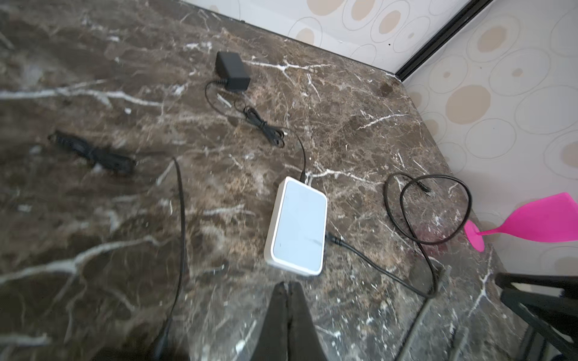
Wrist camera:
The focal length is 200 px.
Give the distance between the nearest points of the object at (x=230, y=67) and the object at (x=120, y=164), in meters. 0.161 meters.
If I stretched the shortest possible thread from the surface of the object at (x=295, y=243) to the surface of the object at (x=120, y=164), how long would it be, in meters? 0.153 meters.
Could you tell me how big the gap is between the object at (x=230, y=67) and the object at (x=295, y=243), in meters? 0.153 meters.
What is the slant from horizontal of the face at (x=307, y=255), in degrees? 2 deg.
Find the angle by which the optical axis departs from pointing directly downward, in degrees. 38 deg.
